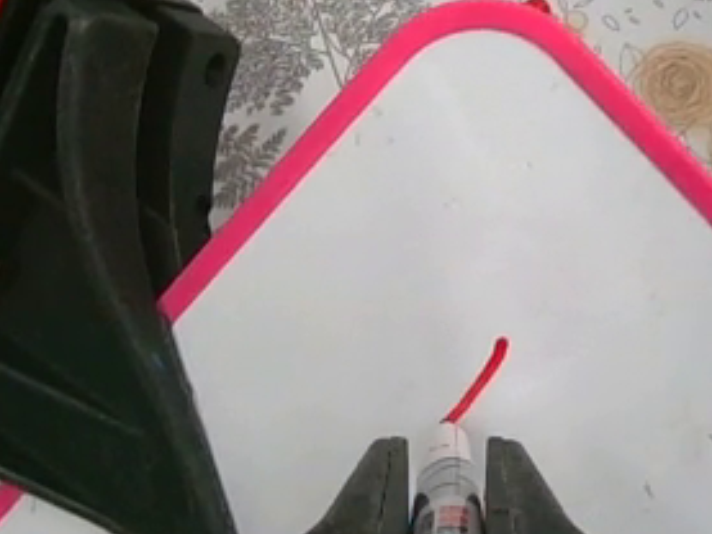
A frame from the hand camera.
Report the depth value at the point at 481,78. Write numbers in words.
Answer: Nineteen centimetres
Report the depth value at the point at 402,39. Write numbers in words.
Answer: Nineteen centimetres
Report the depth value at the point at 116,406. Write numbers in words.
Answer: Twenty-one centimetres
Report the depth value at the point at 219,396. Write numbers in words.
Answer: Twenty-two centimetres
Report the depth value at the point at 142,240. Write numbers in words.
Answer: Twenty-three centimetres
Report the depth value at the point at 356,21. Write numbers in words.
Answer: Forty-three centimetres
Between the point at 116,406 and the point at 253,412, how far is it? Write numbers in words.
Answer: Three centimetres
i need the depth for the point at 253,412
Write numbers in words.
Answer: Twenty-one centimetres
